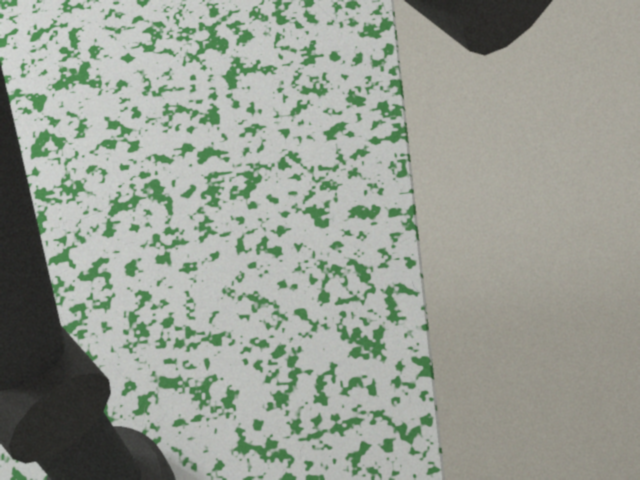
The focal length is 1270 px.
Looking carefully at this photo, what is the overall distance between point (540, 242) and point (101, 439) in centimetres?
125.8

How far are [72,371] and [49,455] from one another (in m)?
0.06

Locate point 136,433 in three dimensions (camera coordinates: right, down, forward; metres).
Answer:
(-0.115, 0.121, 0.794)

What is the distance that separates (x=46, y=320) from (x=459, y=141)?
1.44 m

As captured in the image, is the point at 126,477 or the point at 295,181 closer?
the point at 126,477

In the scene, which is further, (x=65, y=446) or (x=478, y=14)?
(x=65, y=446)

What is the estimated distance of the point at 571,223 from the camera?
187.8 cm

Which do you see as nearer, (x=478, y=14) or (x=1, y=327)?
(x=478, y=14)

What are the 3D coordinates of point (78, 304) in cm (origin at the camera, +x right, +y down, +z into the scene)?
(-16.9, 4.5, 88.4)

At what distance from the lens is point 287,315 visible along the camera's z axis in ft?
2.83

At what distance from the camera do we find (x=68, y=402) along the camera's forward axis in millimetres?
618

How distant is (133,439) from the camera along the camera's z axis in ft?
2.60

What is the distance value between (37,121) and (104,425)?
345mm

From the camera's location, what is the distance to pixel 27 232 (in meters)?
0.53

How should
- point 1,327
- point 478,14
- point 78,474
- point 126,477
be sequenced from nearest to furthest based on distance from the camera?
point 478,14 < point 1,327 < point 78,474 < point 126,477

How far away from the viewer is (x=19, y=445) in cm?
61.2

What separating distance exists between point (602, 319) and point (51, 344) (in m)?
1.31

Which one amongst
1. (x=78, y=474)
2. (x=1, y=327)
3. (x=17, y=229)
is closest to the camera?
(x=17, y=229)

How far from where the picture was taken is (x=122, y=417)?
83.7cm

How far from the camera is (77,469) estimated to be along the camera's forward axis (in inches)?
27.37

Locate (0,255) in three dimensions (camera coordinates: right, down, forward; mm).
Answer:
(-132, 6, 523)

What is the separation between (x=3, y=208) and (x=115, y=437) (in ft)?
0.82

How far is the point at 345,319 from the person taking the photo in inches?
33.74
